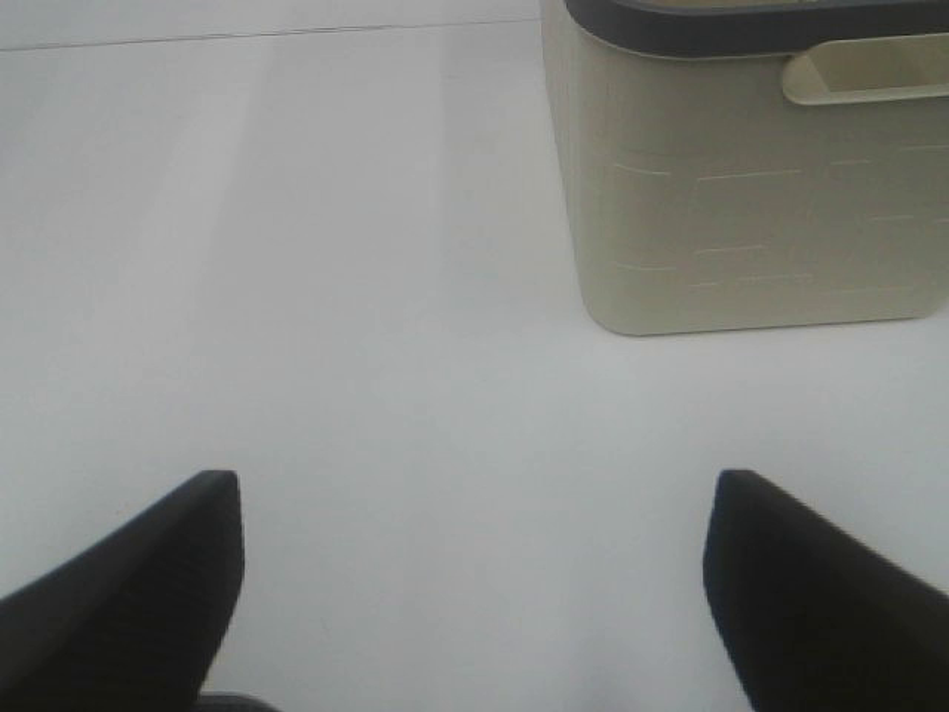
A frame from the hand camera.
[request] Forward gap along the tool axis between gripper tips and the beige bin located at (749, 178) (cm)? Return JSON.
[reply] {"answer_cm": 23}
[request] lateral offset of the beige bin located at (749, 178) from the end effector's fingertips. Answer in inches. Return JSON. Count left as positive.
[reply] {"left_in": -5}
